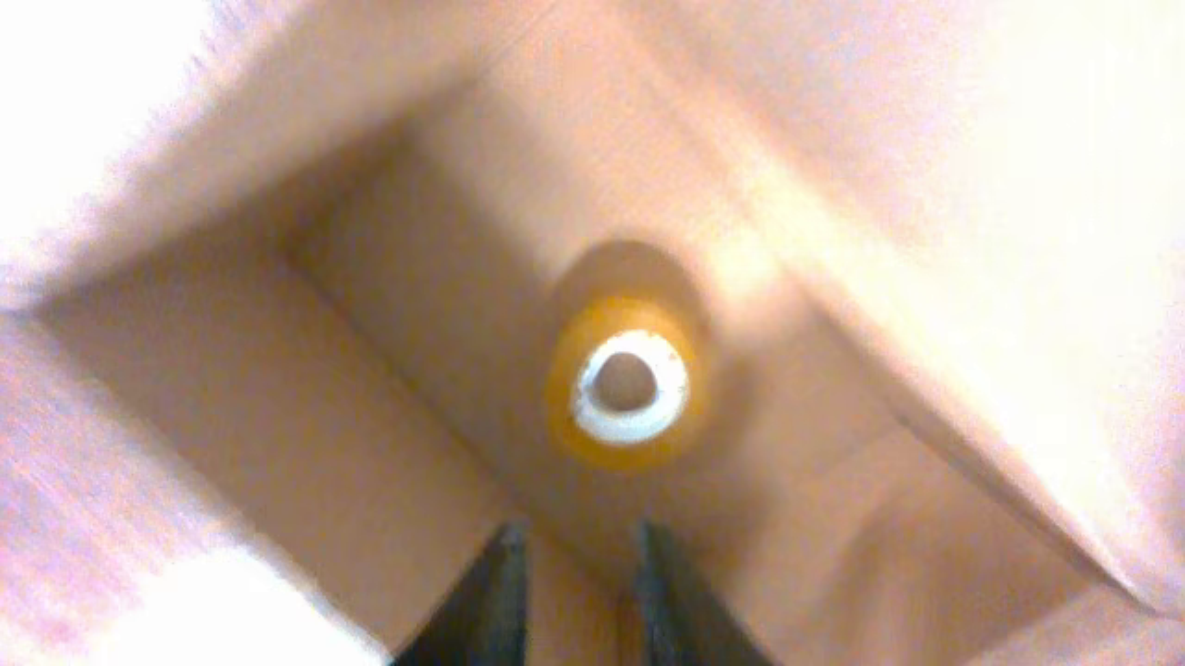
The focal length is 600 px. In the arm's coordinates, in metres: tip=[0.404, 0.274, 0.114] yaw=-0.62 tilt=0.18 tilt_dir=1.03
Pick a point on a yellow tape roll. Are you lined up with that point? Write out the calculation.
Yellow tape roll: pixel (623, 441)
Going straight down, the gripper lands at: (594, 347)
Offset right in the picture ≈ 0.011 m
Offset up in the picture ≈ -0.035 m
Picture right, in the arm's axes = (cos(yaw), sin(yaw)) = (cos(-0.62), sin(-0.62)) = (0.814, -0.581)
Picture up, in the arm's axes = (-sin(yaw), cos(yaw)) = (0.581, 0.814)
Move = offset right × picture right + offset up × picture up = 0.011 × (0.814, -0.581) + (-0.035) × (0.581, 0.814) = (-0.011, -0.035) m
Goal = tip + move = (0.404, 0.274) + (-0.011, -0.035) = (0.393, 0.239) m
Distance to move = √((-0.011)² + (-0.035)²) = 0.037 m
Lined up (within 0.02 m)? 0.037 ≥ 0.02, so no
